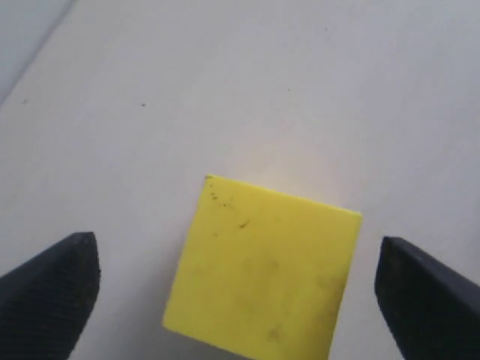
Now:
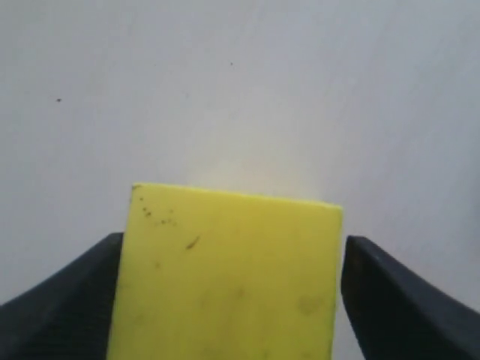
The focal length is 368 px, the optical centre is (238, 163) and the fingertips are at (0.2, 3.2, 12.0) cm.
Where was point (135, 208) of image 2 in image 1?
[205, 192]
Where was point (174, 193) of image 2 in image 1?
[237, 185]
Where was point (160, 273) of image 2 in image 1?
[216, 241]
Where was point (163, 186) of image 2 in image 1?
[227, 179]
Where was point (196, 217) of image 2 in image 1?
[251, 205]
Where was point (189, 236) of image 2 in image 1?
[242, 218]
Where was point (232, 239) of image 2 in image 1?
[277, 225]
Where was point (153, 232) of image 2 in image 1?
[216, 211]
